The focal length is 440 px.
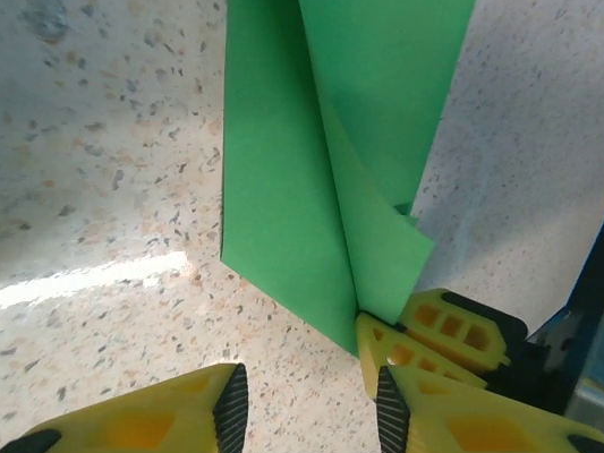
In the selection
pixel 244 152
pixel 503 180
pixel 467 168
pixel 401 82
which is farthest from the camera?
pixel 503 180

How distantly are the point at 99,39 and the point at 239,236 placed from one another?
69 mm

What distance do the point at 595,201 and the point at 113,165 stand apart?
1.769 feet

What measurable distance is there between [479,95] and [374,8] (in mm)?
95

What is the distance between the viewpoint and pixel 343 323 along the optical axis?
0.208m

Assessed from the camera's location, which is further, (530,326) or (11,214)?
(530,326)

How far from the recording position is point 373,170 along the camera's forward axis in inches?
7.00

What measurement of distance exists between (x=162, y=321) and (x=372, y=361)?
0.100 m

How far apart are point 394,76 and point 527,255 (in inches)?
11.31

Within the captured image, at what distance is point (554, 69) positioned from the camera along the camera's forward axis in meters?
0.265

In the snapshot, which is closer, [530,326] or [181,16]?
[181,16]

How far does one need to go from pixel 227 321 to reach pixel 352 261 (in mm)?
60

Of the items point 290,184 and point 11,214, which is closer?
point 11,214

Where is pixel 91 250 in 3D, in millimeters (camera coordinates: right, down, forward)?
(-53, 6, 110)

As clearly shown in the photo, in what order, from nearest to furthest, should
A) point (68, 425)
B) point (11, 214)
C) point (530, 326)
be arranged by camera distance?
point (68, 425) → point (11, 214) → point (530, 326)

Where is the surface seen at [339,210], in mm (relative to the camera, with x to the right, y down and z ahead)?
(14, -6, 170)

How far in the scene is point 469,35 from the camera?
18.7 centimetres

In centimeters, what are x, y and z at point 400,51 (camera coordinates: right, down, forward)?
(3.6, -6.4, 16.0)

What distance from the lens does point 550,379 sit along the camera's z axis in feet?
0.576

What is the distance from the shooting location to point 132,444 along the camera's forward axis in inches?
2.81

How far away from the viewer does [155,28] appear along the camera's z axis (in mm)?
99

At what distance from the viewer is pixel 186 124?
0.374ft

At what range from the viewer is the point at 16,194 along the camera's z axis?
94mm
